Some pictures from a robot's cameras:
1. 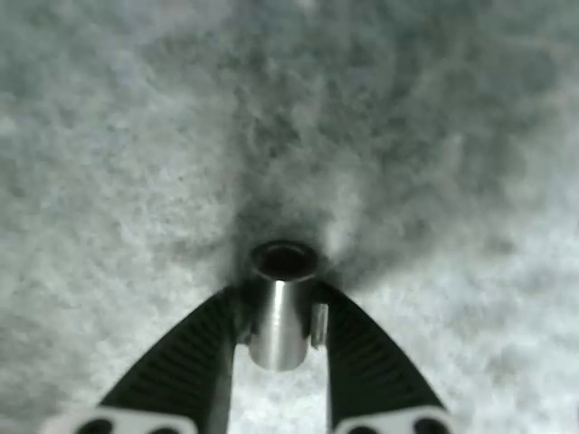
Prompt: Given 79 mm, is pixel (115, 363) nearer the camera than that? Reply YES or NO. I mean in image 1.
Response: NO.

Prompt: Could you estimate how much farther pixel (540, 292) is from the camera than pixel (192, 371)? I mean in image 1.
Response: 24 mm.

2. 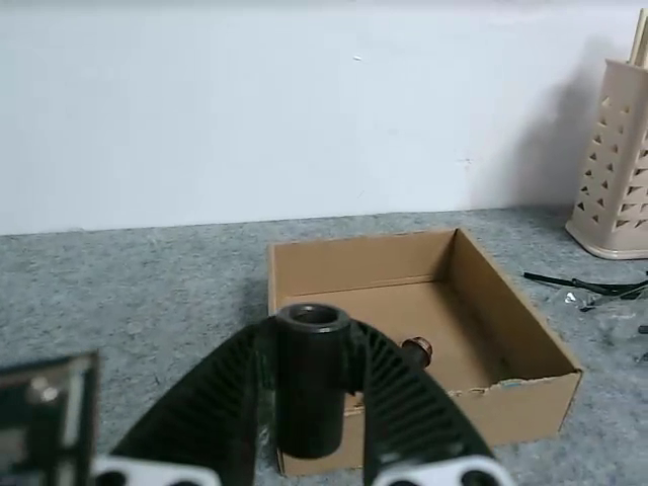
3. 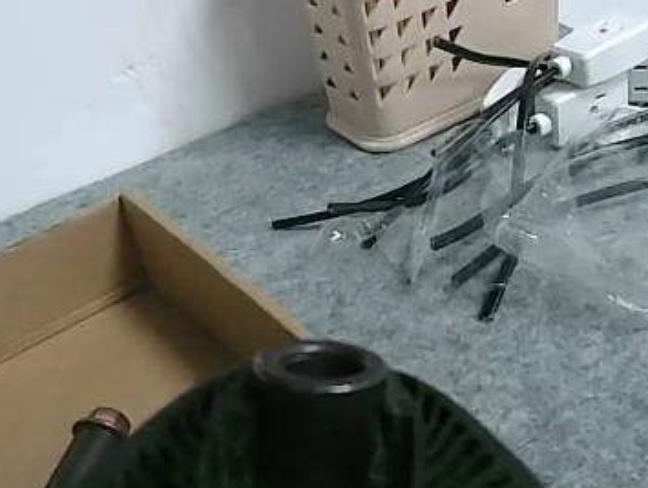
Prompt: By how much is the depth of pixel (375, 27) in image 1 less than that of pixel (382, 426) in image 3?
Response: 28 mm.

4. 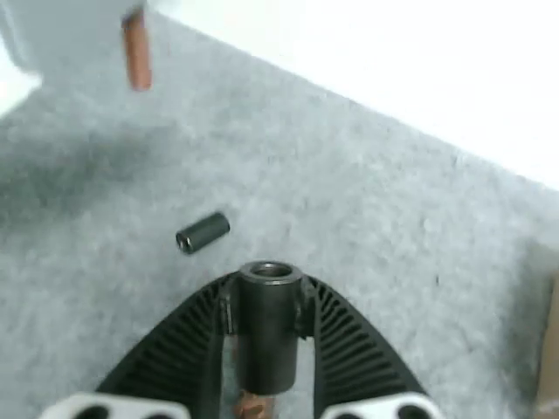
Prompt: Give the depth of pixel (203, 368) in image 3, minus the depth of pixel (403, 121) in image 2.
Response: -118 mm.

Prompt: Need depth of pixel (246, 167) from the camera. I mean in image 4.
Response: 349 mm.

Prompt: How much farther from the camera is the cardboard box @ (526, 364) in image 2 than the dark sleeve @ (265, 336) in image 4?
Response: 170 mm.

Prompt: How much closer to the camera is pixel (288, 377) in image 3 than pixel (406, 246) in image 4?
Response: 188 mm.

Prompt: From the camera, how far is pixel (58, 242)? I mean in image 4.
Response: 253 mm.

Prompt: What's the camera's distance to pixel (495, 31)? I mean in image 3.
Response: 454 mm.

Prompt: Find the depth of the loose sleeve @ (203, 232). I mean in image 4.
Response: 262 mm.

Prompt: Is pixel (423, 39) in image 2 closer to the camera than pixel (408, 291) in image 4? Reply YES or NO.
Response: NO.

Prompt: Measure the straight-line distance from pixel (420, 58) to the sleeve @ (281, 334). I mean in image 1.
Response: 78 mm.

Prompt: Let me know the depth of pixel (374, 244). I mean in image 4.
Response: 298 mm.

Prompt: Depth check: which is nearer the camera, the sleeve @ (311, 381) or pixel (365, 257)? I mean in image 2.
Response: The sleeve @ (311, 381).

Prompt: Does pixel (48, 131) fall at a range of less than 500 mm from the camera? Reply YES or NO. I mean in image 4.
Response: YES.

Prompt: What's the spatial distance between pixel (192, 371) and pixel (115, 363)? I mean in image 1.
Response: 79 mm.

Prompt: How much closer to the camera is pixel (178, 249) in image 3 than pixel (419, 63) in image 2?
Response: 96 mm.

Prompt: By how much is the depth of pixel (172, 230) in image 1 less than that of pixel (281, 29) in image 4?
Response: 396 mm.

